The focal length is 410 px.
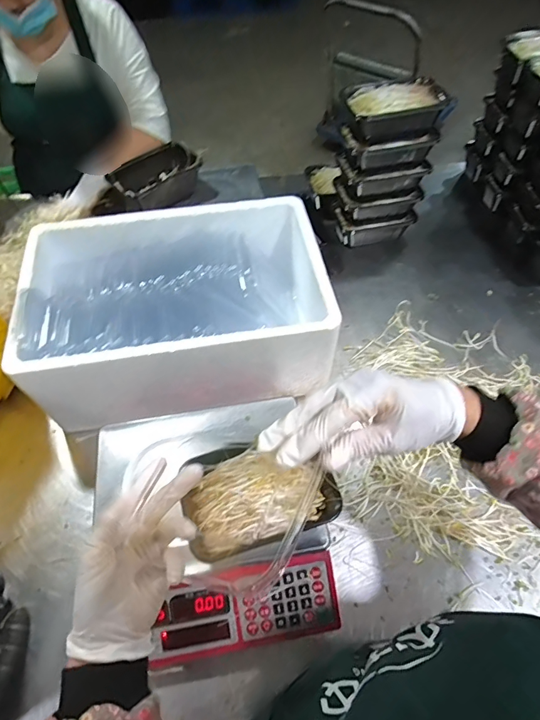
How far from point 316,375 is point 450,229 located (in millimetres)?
602

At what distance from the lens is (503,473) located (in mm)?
322

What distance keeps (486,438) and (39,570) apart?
623 mm

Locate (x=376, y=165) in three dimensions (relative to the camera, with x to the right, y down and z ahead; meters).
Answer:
(0.208, -0.381, 0.813)

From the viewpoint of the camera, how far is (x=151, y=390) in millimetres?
658

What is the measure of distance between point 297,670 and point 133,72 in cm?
115.8

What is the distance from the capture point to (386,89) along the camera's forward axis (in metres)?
0.767

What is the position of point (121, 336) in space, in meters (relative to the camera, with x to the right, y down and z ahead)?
(-0.222, -0.035, 0.620)

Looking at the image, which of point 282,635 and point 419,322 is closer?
point 282,635

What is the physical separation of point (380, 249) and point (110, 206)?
0.680 metres

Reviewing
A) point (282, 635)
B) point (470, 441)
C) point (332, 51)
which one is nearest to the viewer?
point (470, 441)

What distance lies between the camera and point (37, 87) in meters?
0.901

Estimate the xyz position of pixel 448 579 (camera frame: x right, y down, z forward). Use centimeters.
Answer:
(25.6, 31.4, 59.3)

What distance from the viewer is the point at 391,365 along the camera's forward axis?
0.796 meters

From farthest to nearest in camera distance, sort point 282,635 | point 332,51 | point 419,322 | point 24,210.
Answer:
1. point 332,51
2. point 24,210
3. point 419,322
4. point 282,635

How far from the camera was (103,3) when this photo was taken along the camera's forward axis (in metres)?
0.876

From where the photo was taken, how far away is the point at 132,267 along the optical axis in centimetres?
76.9

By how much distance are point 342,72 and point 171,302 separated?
209.9 centimetres

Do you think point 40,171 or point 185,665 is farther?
point 40,171

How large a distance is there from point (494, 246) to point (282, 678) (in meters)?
0.973

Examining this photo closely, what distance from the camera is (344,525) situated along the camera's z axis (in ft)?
2.074

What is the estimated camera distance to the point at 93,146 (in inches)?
38.55
